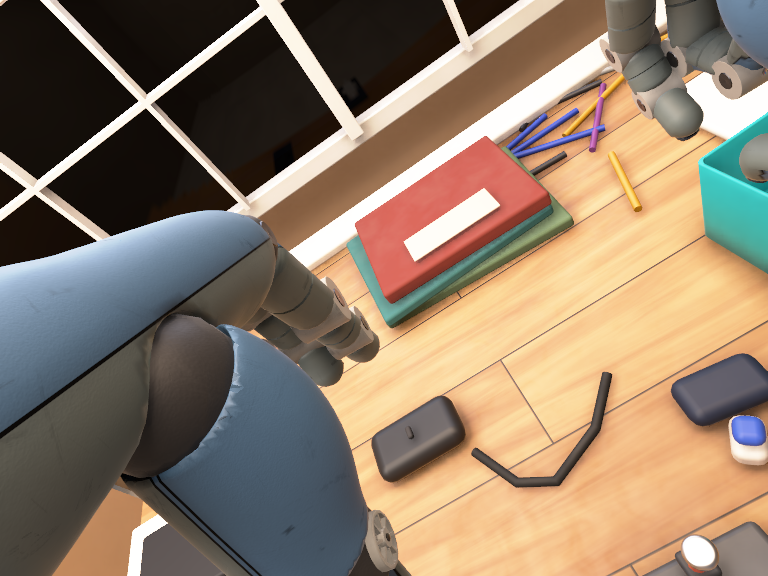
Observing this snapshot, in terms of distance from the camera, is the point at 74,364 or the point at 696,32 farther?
the point at 696,32

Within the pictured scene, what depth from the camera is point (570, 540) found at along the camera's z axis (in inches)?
20.23

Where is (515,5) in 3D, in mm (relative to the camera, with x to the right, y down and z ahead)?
(303, -650, 1126)

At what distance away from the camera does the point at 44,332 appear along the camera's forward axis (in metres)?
0.083

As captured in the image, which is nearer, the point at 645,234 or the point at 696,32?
the point at 696,32

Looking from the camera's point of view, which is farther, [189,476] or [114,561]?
[114,561]

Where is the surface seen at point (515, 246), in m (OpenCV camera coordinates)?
(0.207, -0.065, 0.769)

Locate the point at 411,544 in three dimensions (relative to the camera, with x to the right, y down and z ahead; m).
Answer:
(0.033, 0.312, 0.595)

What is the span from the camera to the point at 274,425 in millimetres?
115

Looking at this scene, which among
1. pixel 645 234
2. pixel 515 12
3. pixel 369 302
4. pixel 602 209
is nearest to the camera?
pixel 645 234

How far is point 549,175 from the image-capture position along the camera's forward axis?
85.9 cm

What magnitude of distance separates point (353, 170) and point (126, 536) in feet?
4.748

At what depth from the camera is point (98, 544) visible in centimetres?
156.2

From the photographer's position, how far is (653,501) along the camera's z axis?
49.8cm

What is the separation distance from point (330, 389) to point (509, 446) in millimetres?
323

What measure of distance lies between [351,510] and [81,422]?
7.6cm

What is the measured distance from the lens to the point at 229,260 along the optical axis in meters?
0.150

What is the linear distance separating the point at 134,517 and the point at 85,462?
201.5 centimetres

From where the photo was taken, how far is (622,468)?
0.530 m

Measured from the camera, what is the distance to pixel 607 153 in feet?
2.692

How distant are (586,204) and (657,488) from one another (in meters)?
0.438

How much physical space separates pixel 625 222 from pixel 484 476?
419 millimetres

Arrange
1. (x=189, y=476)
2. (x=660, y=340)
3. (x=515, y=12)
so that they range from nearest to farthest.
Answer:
(x=189, y=476)
(x=660, y=340)
(x=515, y=12)
